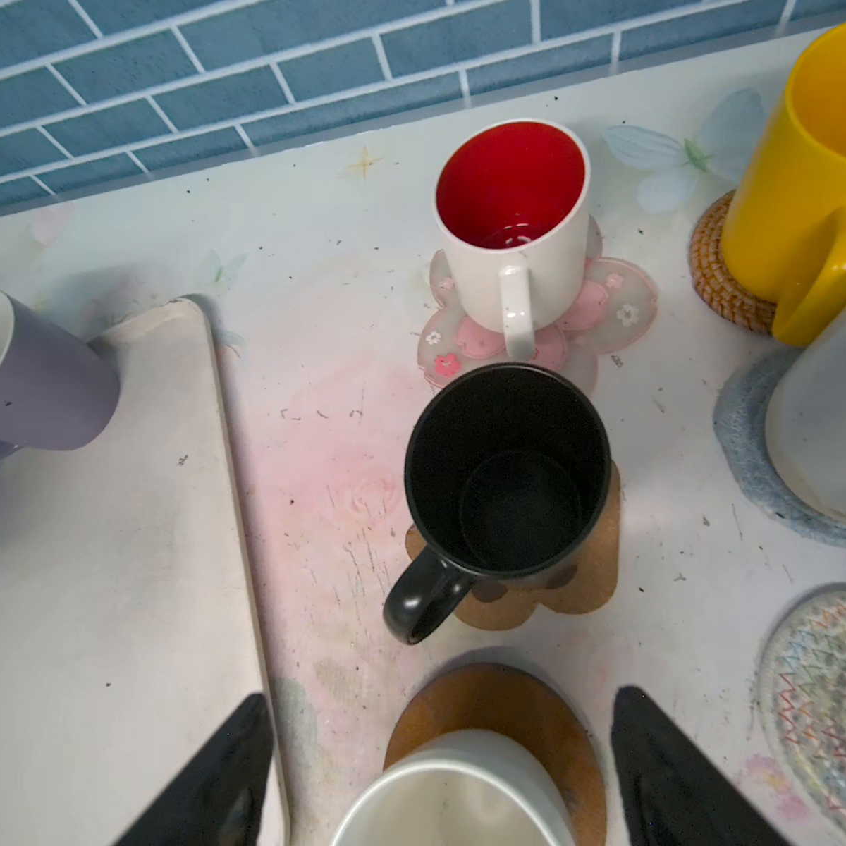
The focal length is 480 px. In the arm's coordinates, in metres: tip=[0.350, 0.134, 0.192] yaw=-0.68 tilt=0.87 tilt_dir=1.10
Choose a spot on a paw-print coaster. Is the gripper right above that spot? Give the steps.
Paw-print coaster: pixel (574, 593)
Spot straight below the gripper: (511, 671)
Error right in the picture ≈ 0.036 m
Error up in the picture ≈ 0.037 m
Picture right, in the arm's axes = (cos(yaw), sin(yaw)) = (cos(-0.68), sin(-0.68)) = (0.778, -0.629)
Picture up, in the arm's axes = (-sin(yaw), cos(yaw)) = (0.629, 0.778)
Move = error right × picture right + error up × picture up = 0.036 × (0.778, -0.629) + 0.037 × (0.629, 0.778) = (0.051, 0.006) m
Goal = tip + move = (0.350, 0.134) + (0.051, 0.006) = (0.401, 0.140) m
Length of the move = √(0.051² + 0.006²) = 0.051 m
Lined up (within 0.02 m)? 0.051 ≥ 0.02, so no
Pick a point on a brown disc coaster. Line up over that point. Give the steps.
Brown disc coaster: pixel (486, 703)
Spot straight below the gripper: (511, 671)
Error right in the picture ≈ -0.014 m
Error up in the picture ≈ -0.015 m
Picture right, in the arm's axes = (cos(yaw), sin(yaw)) = (cos(-0.68), sin(-0.68)) = (0.778, -0.629)
Picture up, in the arm's axes = (-sin(yaw), cos(yaw)) = (0.629, 0.778)
Move = error right × picture right + error up × picture up = -0.014 × (0.778, -0.629) + (-0.015) × (0.629, 0.778) = (-0.020, -0.003) m
Goal = tip + move = (0.350, 0.134) + (-0.020, -0.003) = (0.330, 0.131) m
Length of the move = √((-0.020)² + (-0.003)²) = 0.02022 m
Lined up before moving (within 0.02 m)? 0.02022 ≥ 0.02, so no
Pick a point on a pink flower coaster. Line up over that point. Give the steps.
Pink flower coaster: pixel (605, 307)
Spot straight below the gripper: (511, 671)
Error right in the picture ≈ 0.072 m
Error up in the picture ≈ 0.202 m
Picture right, in the arm's axes = (cos(yaw), sin(yaw)) = (cos(-0.68), sin(-0.68)) = (0.778, -0.629)
Picture up, in the arm's axes = (-sin(yaw), cos(yaw)) = (0.629, 0.778)
Move = error right × picture right + error up × picture up = 0.072 × (0.778, -0.629) + 0.202 × (0.629, 0.778) = (0.183, 0.112) m
Goal = tip + move = (0.350, 0.134) + (0.183, 0.112) = (0.533, 0.246) m
Length of the move = √(0.183² + 0.112²) = 0.215 m
Lined up before moving (within 0.02 m)? 0.215 ≥ 0.02, so no
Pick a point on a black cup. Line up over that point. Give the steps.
Black cup: pixel (506, 476)
Spot straight below the gripper: (511, 671)
Error right in the picture ≈ 0.003 m
Error up in the picture ≈ 0.098 m
Picture right, in the arm's axes = (cos(yaw), sin(yaw)) = (cos(-0.68), sin(-0.68)) = (0.778, -0.629)
Picture up, in the arm's axes = (-sin(yaw), cos(yaw)) = (0.629, 0.778)
Move = error right × picture right + error up × picture up = 0.003 × (0.778, -0.629) + 0.098 × (0.629, 0.778) = (0.064, 0.074) m
Goal = tip + move = (0.350, 0.134) + (0.064, 0.074) = (0.414, 0.208) m
Length of the move = √(0.064² + 0.074²) = 0.098 m
Lined up before moving (within 0.02 m)? 0.098 ≥ 0.02, so no
